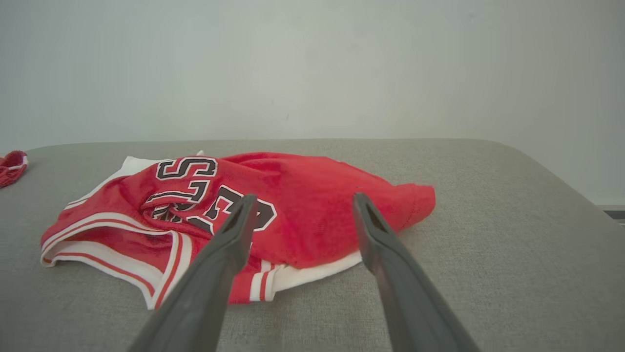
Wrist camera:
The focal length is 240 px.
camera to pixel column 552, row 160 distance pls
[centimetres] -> About 59.4 cm
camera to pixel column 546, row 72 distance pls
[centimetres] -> About 49.0 cm
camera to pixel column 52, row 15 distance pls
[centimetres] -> About 49.4 cm
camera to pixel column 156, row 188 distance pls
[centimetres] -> About 25.3 cm
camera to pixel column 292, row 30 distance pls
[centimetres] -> About 48.9 cm
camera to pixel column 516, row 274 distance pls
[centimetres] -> About 20.2 cm
